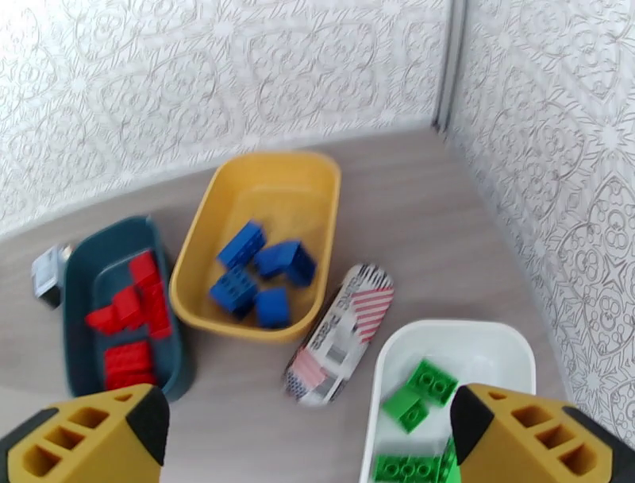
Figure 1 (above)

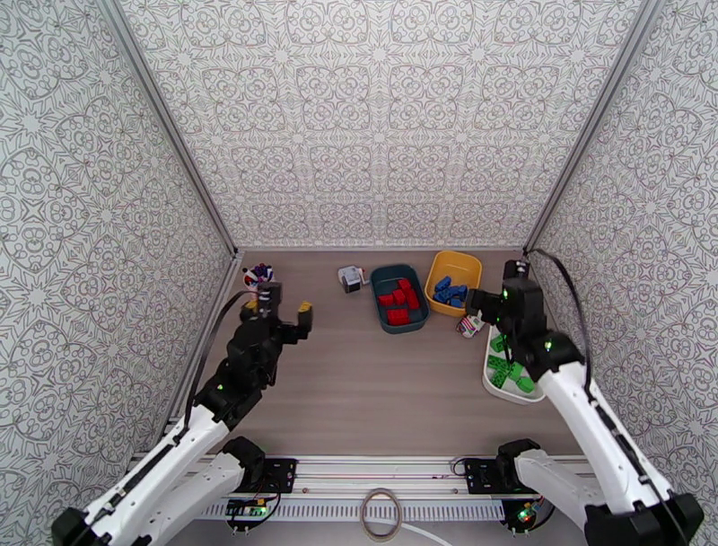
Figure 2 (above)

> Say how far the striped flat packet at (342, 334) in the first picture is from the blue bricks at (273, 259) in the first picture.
12.0 cm
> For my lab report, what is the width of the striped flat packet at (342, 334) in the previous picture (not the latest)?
5.6 cm
